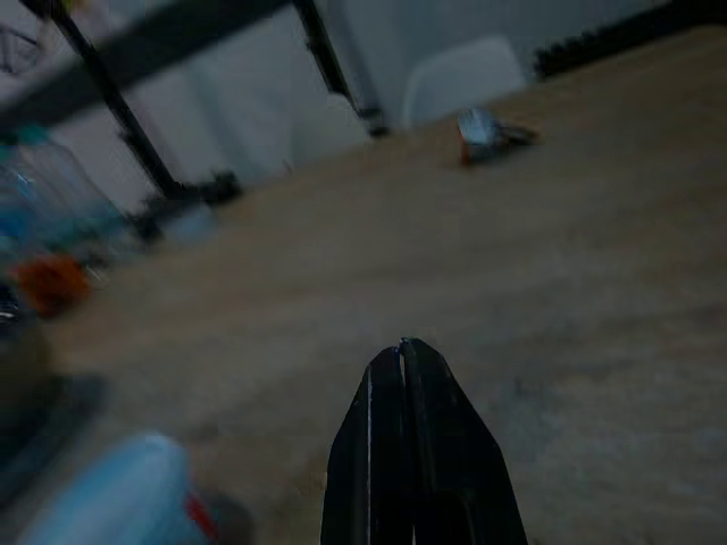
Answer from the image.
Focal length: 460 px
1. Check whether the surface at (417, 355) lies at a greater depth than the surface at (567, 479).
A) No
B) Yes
A
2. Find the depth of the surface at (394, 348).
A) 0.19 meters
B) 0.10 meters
B
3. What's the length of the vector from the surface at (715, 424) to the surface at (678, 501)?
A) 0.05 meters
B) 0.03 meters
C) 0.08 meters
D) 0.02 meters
B
